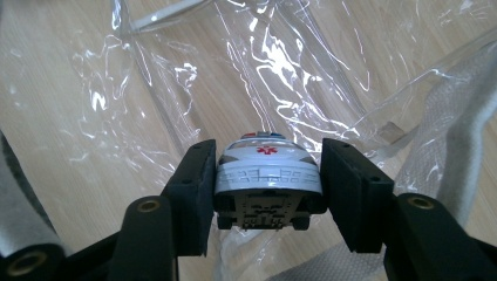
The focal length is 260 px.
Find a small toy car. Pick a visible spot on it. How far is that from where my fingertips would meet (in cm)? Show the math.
Where the fingertips would meet: at (268, 155), depth ≈ 11.2 cm
Small toy car: at (267, 191), depth ≈ 8.7 cm
Forward = object depth - fingertip depth = 8.7 - 11.2 = -2.5 cm
Right of the fingertips ≈ -0.2 cm
Down from the fingertips ≈ 1.1 cm
Total distance = √(forward² + right² + down²) = √((-2.5)² + (-0.2)² + 1.1²) = 2.7 cm
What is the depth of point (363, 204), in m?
0.070
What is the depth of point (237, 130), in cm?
26.1
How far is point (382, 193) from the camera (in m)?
0.069
